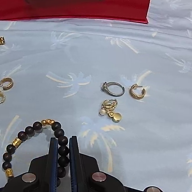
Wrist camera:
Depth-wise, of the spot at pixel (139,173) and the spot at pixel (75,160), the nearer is the spot at pixel (75,160).
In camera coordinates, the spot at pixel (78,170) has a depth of 8 cm.
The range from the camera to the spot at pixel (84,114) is 17 cm.
